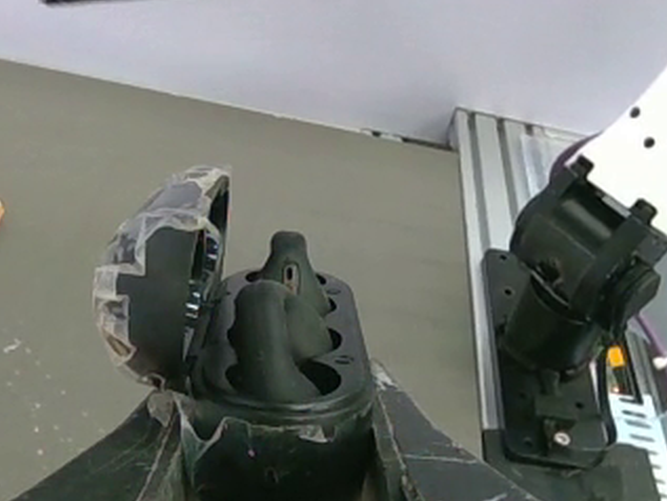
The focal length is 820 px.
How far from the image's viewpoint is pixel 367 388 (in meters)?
0.112

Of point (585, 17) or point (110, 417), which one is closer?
point (110, 417)

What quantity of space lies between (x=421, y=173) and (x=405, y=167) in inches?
0.64

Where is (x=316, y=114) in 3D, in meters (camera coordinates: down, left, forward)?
(-0.138, 0.019, 0.847)

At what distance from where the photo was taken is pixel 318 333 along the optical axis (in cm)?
11.7

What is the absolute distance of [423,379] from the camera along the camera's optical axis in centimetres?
57.0

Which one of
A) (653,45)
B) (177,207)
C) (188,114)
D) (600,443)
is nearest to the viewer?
(177,207)

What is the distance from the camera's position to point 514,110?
0.846m

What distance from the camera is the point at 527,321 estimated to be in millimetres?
569

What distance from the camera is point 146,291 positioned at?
9.3cm

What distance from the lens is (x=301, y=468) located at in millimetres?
101

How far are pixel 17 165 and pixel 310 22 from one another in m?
0.306

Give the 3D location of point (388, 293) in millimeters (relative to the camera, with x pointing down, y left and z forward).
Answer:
(33, -40, 626)

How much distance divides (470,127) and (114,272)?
757mm

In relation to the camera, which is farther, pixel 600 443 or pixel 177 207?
pixel 600 443

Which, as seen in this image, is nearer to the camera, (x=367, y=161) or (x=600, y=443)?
(x=600, y=443)

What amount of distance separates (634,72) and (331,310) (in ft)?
2.517

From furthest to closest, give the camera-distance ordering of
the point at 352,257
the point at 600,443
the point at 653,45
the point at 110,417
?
the point at 653,45, the point at 352,257, the point at 600,443, the point at 110,417

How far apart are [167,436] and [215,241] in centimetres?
2.6

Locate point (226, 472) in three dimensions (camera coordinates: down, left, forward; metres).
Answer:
(0.028, 0.014, 0.102)

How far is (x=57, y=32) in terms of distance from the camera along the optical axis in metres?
0.793

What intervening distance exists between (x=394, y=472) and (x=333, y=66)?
746 mm

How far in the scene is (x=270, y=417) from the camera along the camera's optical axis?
101 millimetres
